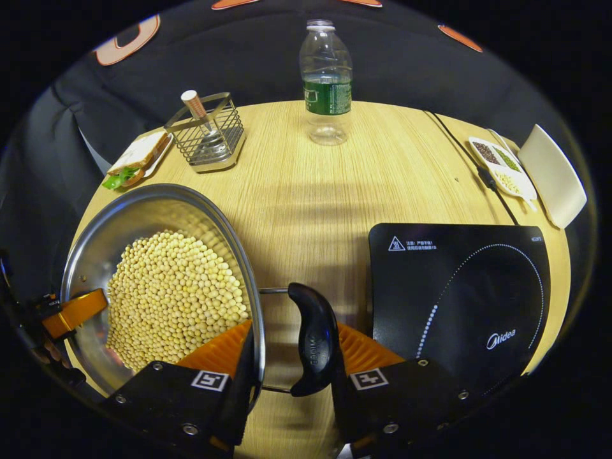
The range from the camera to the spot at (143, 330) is 0.133 m.
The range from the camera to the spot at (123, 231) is 0.173 m.
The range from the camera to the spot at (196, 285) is 0.169 m.
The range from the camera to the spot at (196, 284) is 0.170 m.
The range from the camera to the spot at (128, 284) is 0.168 m.
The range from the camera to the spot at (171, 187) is 0.149 m.
